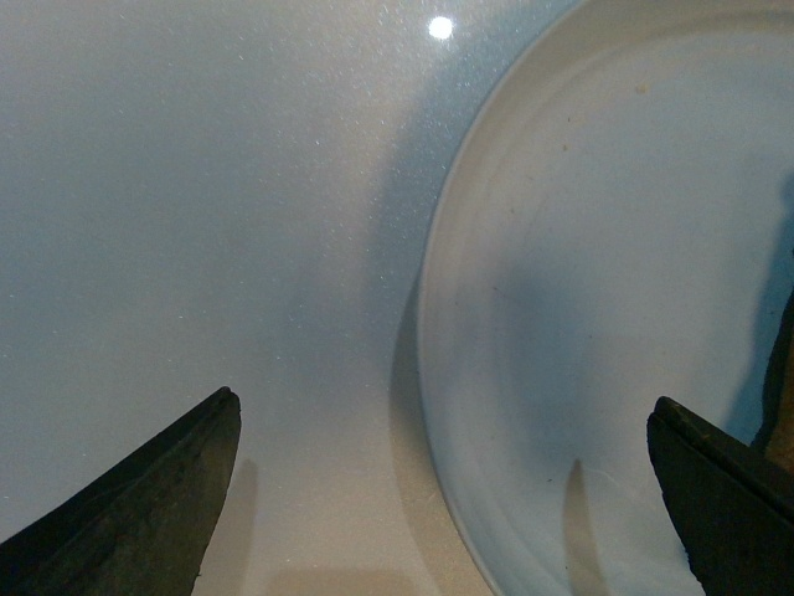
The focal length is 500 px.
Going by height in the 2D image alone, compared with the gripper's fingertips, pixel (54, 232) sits higher.
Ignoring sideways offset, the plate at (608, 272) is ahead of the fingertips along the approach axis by 4 cm.
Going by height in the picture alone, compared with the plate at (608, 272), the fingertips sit lower.
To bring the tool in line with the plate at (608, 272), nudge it right.
